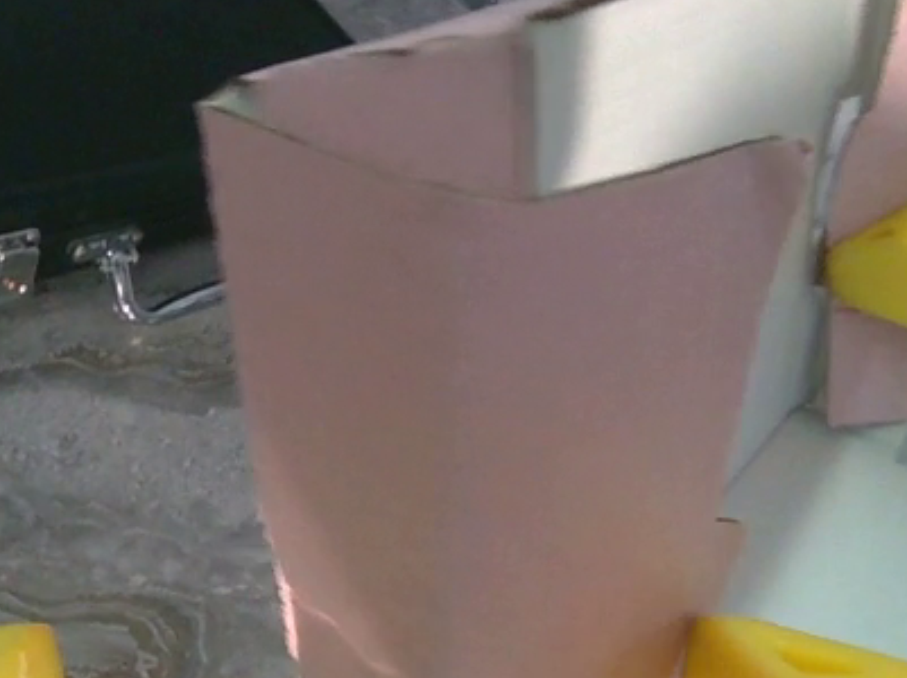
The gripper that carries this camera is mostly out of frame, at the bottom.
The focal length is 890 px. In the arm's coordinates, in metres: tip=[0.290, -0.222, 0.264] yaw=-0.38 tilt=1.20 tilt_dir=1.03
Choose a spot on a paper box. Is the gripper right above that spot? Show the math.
Paper box: at (491, 473)
Going straight down, the gripper lands at: (367, 671)
Error right in the picture ≈ -0.003 m
Error up in the picture ≈ 0.003 m
Picture right, in the arm's axes = (cos(yaw), sin(yaw)) = (cos(-0.38), sin(-0.38)) = (0.929, -0.371)
Picture up, in the arm's axes = (-sin(yaw), cos(yaw)) = (0.371, 0.929)
Move = error right × picture right + error up × picture up = -0.003 × (0.929, -0.371) + 0.003 × (0.371, 0.929) = (-0.002, 0.004) m
New position = tip + move = (0.290, -0.222) + (-0.002, 0.004) = (0.288, -0.218) m
Distance to move = √((-0.002)² + 0.004²) = 0.004 m
Lined up (within 0.02 m)? 0.004 < 0.02, so yes
